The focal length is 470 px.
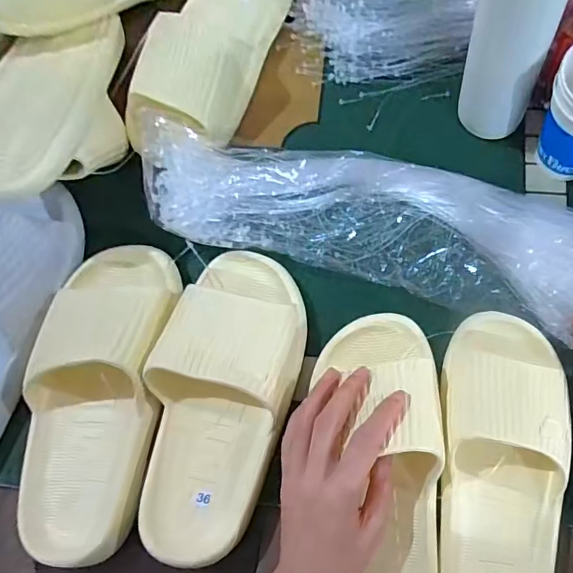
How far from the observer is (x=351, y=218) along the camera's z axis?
1.416ft

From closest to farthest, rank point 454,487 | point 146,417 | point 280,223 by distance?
point 454,487
point 146,417
point 280,223

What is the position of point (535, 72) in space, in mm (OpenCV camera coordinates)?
(211, -179, 389)

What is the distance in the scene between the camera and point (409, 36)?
0.49 m

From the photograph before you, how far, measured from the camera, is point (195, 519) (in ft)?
1.17

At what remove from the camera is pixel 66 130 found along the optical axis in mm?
421

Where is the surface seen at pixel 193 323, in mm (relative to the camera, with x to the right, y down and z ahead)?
(-67, 32, 392)

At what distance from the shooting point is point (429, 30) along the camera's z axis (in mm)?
487

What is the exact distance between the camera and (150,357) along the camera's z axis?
0.38 m

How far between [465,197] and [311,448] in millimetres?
256

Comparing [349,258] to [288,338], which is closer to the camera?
[288,338]

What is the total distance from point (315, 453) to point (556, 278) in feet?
0.79

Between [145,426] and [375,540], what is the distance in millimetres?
201

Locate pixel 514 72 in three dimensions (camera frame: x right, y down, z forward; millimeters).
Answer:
(189, -174, 382)

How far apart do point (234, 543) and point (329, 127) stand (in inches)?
15.19

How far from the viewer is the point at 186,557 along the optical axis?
1.121 ft

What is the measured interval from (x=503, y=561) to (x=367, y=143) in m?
0.39

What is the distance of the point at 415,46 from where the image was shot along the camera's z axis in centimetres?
49.1

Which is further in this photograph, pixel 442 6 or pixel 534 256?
pixel 442 6

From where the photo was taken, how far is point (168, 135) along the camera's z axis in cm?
41.8

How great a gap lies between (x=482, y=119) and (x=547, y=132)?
6.0cm

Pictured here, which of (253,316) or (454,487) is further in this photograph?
(253,316)

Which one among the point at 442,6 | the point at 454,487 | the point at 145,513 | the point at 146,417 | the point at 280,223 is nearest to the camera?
the point at 454,487
